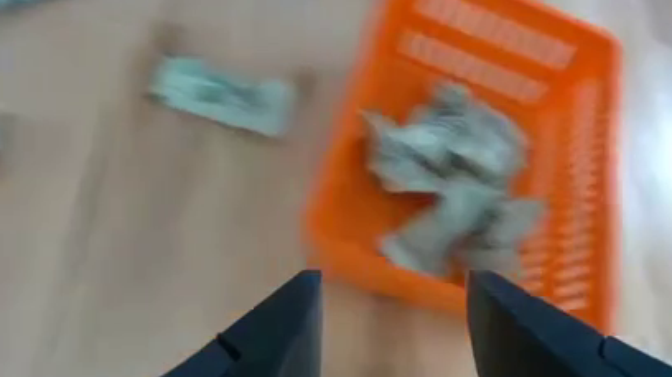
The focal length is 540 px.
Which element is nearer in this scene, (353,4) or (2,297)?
(2,297)

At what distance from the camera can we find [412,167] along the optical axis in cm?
24.1

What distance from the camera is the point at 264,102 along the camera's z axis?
0.25m

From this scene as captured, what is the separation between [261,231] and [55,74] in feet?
0.37

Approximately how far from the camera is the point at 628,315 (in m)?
0.25

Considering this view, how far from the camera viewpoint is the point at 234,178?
0.773ft

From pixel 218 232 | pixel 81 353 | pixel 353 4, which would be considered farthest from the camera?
pixel 353 4

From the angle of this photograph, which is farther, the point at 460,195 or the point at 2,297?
the point at 460,195

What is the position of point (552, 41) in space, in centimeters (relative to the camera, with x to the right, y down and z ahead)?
(10.3, -7.0, 25.4)

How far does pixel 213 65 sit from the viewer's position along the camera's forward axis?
10.20 inches

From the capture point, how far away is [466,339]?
22.6 cm

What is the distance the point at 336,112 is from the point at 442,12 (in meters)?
0.07

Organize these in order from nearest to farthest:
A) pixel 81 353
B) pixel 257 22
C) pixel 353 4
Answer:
pixel 81 353
pixel 257 22
pixel 353 4

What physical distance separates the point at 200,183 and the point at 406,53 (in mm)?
123

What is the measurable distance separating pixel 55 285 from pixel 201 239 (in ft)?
0.18

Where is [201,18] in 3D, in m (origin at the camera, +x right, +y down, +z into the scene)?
(-0.066, -0.083, 0.270)

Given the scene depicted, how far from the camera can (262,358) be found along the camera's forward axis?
69 mm

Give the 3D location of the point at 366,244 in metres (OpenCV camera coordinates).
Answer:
(0.013, 0.024, 0.232)

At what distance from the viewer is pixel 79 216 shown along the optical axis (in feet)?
0.70

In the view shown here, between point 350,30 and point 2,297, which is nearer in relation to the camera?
point 2,297

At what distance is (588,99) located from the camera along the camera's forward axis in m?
0.25

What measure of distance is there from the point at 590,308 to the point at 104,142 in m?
0.20

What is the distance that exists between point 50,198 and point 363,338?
0.14m
